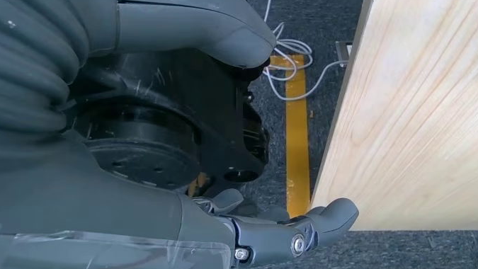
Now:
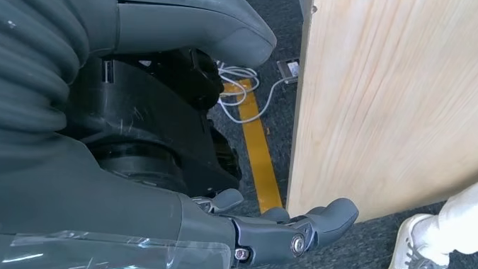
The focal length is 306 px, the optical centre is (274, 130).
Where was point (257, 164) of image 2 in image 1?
[292, 147]
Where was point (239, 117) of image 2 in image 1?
[284, 94]
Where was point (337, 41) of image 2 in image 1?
[405, 27]
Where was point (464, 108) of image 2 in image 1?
out of view
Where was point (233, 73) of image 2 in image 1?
[287, 46]
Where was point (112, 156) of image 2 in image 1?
[123, 118]
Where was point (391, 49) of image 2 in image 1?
[477, 49]
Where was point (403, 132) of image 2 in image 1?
[465, 151]
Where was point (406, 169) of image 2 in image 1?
[456, 190]
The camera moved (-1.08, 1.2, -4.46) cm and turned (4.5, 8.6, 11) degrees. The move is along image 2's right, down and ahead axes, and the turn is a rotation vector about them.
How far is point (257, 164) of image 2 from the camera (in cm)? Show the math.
Same point in image 1: (292, 147)
Lens distortion: small
With the camera's turn undone = (292, 147) rotated by (-4.5, -8.6, -11) degrees = (251, 172)
Shift in y = 172 − 164 = 8 px, too small to triangulate
Depth by eye ≈ 87.1 cm
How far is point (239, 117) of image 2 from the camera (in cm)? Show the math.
Same point in image 1: (284, 94)
Lens distortion: small
With the camera's turn undone = (284, 94) rotated by (-4.5, -8.6, -11) degrees = (233, 121)
Shift in x = 233 − 239 = -6 px, too small to triangulate
Depth by eye ≈ 94.0 cm
